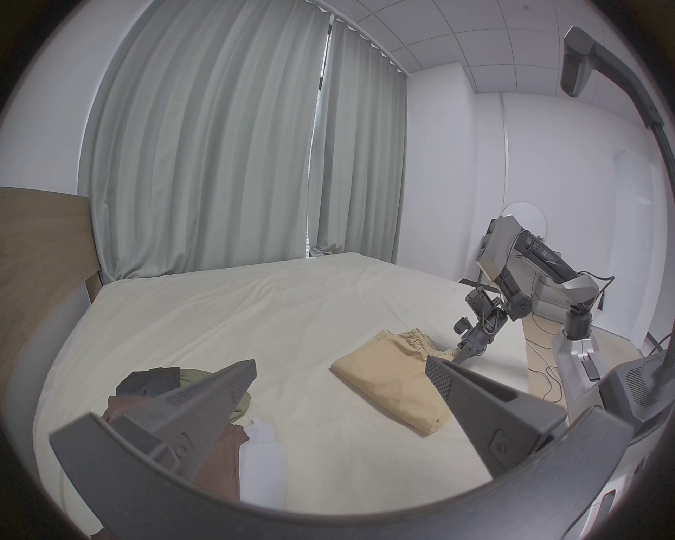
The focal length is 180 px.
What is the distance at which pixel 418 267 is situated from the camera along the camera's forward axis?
2.193 meters

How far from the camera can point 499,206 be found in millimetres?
1852

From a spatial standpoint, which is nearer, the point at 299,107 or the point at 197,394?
the point at 197,394

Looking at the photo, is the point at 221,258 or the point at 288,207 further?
the point at 288,207

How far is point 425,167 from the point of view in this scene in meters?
1.910

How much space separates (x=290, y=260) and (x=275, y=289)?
2.037 feet

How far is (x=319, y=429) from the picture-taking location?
25.0cm

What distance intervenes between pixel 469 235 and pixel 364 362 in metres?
2.461

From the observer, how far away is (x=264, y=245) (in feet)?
4.126

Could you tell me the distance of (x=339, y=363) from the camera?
384 millimetres

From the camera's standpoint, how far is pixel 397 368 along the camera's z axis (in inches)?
14.62

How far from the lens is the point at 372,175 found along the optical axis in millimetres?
1753

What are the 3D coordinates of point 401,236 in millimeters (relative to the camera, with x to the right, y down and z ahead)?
(827, -442, 2258)

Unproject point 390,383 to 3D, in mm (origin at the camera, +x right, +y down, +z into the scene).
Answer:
(104, 223, 317)

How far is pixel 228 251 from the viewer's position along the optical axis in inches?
43.16

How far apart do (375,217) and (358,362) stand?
5.995 ft

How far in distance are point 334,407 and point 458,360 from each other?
0.296 m

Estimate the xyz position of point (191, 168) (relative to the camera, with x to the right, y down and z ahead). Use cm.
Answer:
(-82.0, -57.3, 76.8)

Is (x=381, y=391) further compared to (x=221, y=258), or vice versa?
(x=221, y=258)

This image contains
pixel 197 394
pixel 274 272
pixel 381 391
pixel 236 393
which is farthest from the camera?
pixel 274 272

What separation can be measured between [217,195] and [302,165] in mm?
656

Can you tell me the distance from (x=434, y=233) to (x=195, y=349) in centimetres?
233.9

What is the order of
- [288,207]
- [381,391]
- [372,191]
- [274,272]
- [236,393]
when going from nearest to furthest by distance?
[236,393] < [381,391] < [274,272] < [288,207] < [372,191]
